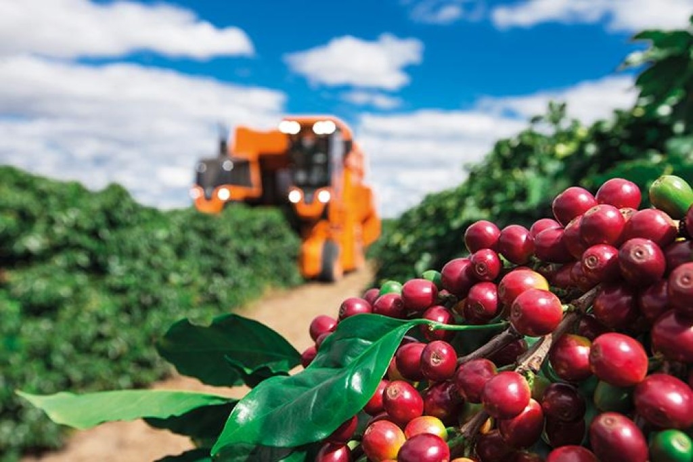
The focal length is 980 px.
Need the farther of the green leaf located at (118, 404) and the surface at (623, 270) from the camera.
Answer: The farther one is the green leaf located at (118, 404).
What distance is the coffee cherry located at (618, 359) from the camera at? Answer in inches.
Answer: It's about 9.0 in away.
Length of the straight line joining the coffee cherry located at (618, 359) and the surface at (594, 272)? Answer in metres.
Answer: My estimate is 0.025 m.
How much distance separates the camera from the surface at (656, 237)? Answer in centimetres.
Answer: 24.3 cm or so.
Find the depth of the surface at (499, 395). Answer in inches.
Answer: Somewhere near 9.3 in.
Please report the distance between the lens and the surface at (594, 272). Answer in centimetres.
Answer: Roughly 24.4 cm from the viewpoint.
